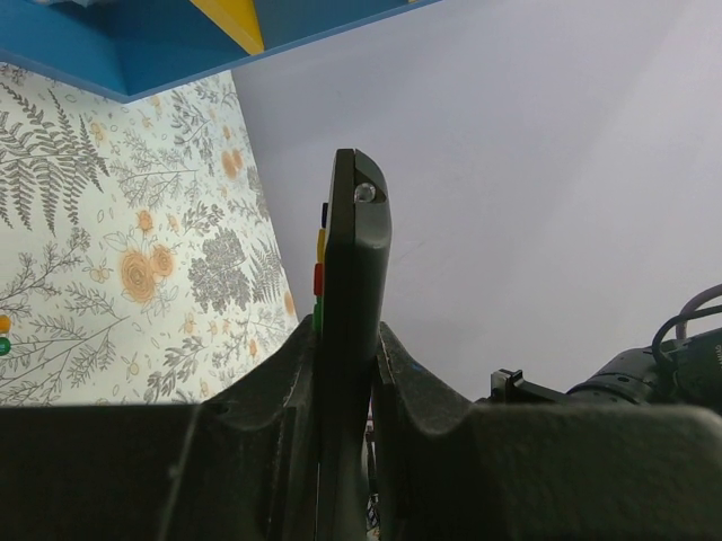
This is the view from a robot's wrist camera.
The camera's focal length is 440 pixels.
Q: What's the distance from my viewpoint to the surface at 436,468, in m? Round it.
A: approximately 0.04 meters
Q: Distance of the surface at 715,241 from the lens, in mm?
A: approximately 685 millimeters
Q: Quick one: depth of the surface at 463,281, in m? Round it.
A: approximately 0.75 meters
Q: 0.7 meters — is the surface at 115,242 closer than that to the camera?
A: yes
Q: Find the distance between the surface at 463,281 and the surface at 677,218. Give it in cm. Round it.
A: approximately 34 centimeters
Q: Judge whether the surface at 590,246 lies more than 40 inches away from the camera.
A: no
